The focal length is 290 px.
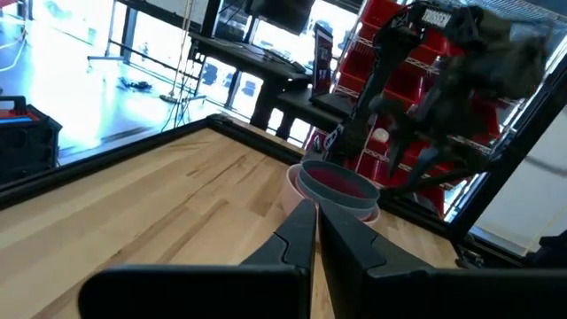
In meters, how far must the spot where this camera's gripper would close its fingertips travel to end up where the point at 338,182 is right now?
0.47

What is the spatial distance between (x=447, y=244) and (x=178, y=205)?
66.3 cm

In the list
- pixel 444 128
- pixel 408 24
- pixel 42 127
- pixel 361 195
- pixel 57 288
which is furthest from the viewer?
pixel 42 127

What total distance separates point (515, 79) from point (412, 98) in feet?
5.95

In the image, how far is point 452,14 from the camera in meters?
0.47

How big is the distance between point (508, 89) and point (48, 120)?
1.60 metres

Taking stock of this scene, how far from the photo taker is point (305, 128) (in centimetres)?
115.3

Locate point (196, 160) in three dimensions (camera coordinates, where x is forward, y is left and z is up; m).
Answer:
(0.612, 0.192, 0.003)

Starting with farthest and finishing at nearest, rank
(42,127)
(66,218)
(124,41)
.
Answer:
(124,41), (42,127), (66,218)

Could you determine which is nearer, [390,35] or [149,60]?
[390,35]

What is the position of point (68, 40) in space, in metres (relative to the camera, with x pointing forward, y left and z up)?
(3.301, 2.531, 1.421)

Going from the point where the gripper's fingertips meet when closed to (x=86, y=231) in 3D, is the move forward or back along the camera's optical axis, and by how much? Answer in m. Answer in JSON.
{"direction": "forward", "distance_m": 0.243}

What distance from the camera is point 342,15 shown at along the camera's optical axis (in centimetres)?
314.6

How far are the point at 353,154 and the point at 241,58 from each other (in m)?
0.62

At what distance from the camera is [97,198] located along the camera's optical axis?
0.41 metres

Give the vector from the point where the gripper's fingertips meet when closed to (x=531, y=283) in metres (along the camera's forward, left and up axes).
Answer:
(-0.075, -0.019, 0.004)

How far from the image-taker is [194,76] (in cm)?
329.7

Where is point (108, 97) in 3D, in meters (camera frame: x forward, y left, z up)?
(2.553, 1.594, 0.579)

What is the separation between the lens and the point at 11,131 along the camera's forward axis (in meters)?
1.13

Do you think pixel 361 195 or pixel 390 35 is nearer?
pixel 361 195

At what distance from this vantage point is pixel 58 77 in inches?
98.76

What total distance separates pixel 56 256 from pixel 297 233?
0.36 metres

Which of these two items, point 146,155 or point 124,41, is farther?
point 124,41

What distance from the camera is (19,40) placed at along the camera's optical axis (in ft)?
9.31

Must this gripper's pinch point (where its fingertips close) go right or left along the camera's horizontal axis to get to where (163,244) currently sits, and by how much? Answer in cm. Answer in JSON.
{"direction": "left", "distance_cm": 17.4}

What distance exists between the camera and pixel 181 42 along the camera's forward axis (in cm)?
307.9

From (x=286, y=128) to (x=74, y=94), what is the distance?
216.6 cm
